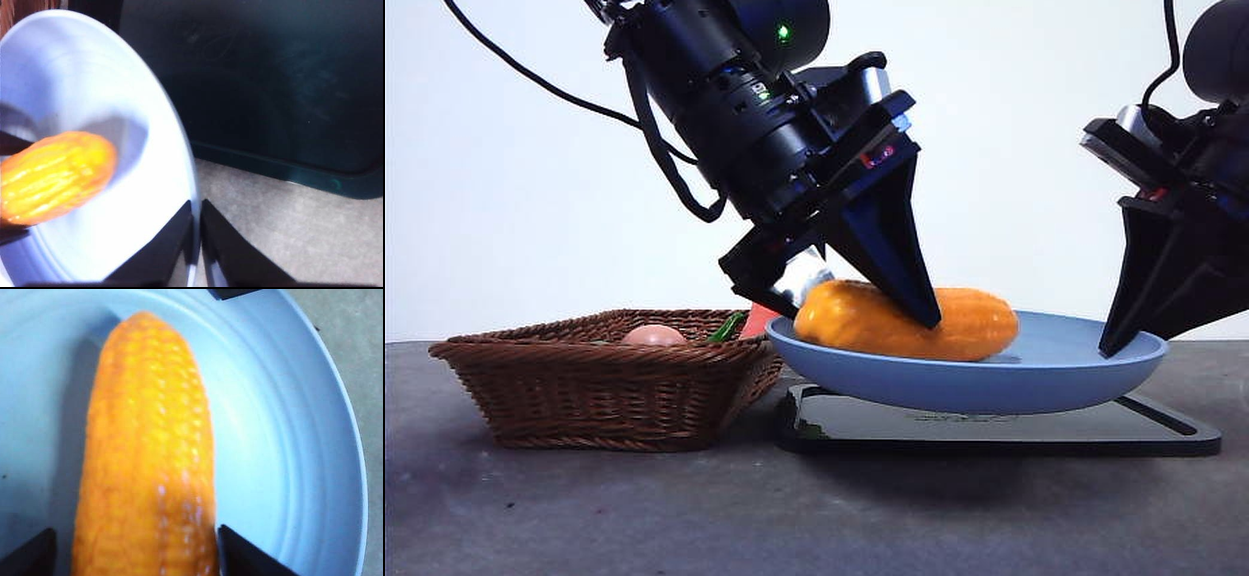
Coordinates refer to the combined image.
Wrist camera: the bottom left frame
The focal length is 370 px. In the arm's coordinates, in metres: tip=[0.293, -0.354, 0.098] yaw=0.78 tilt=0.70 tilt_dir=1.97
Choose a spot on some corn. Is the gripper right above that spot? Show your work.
Corn: pixel (143, 480)
Where the gripper would land: (141, 537)
Error right in the image ≈ -0.004 m
Error up in the image ≈ 0.016 m
Image right, in the arm's axes = (cos(yaw), sin(yaw)) = (cos(0.78), sin(0.78)) = (0.711, 0.703)
Image up, in the arm's axes = (-sin(yaw), cos(yaw)) = (-0.703, 0.711)
Move = error right * image right + error up * image up = -0.004 * (0.711, 0.703) + 0.016 * (-0.703, 0.711) = (-0.014, 0.009) m
New position = tip + move = (0.293, -0.354) + (-0.014, 0.009) = (0.279, -0.345) m
Length of the move = sqrt((-0.014)^2 + 0.009^2) = 0.017 m
Lined up (within 0.02 m)? 0.017 < 0.02, so yes
